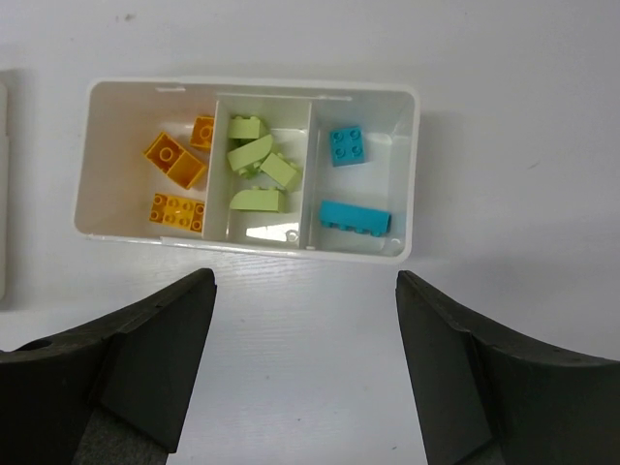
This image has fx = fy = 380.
1. Sweeping your eyes across from the right edge, would the white tray @ <130, 110> be seen before or after the midpoint?
after
2. After turning this image 90 degrees to the right, is the white tray @ <130, 110> in the top or bottom half?
top
